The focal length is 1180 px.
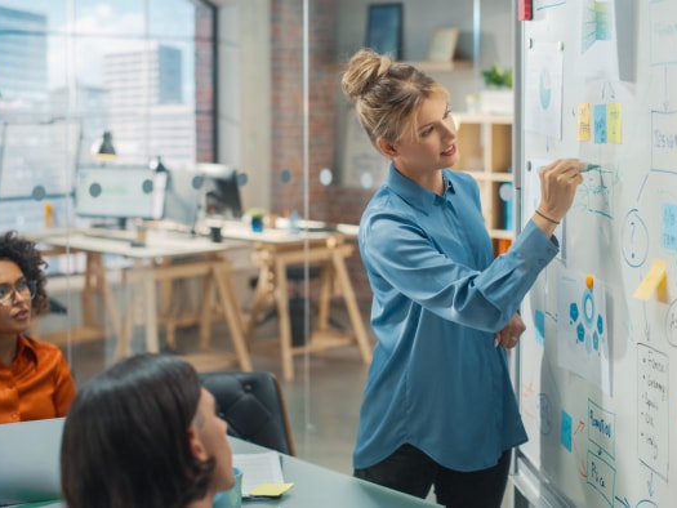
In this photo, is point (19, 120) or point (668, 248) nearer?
point (668, 248)

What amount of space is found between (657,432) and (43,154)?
3179mm

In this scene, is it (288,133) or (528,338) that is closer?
(528,338)

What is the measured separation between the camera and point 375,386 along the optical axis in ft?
8.67

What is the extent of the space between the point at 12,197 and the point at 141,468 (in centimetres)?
320

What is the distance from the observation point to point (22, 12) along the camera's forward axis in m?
4.56

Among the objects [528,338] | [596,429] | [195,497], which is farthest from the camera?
[528,338]

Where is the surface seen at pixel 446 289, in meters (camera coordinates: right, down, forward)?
(0.21, 0.07, 2.31)

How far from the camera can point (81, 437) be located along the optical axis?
160cm

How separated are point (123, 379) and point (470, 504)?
4.03 feet

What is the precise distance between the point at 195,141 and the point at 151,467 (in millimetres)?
3491

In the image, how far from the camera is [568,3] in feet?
8.13

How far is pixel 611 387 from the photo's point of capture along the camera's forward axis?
2.32 m

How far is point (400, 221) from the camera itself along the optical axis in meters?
2.47

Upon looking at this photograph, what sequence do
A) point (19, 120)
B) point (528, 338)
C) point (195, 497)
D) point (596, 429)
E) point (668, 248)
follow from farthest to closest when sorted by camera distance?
point (19, 120), point (528, 338), point (596, 429), point (668, 248), point (195, 497)

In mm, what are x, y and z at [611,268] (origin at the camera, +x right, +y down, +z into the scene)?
(533, 29, 2291)

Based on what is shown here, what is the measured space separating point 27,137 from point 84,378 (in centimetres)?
101

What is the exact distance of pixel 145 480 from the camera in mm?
1590

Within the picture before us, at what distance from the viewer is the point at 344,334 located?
5.40 m

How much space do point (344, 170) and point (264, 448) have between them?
2593 millimetres

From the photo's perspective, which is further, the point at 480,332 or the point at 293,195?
the point at 293,195

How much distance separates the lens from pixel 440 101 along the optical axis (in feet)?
8.16

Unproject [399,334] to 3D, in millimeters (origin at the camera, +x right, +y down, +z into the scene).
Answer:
(133, 177, 2586)
